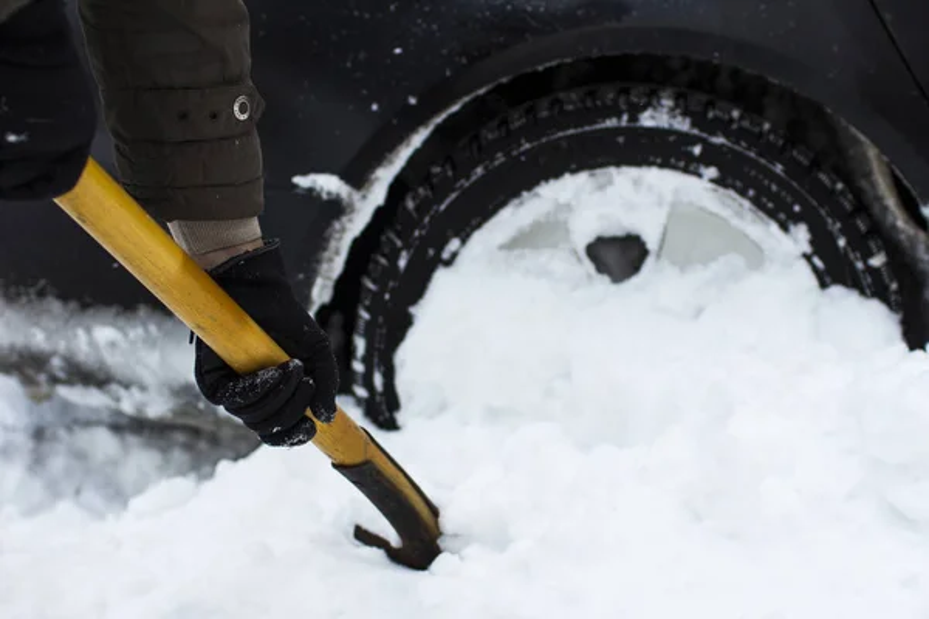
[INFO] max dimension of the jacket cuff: 8.0 cm
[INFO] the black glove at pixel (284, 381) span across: 12.3 cm
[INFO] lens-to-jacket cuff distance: 109.8 cm
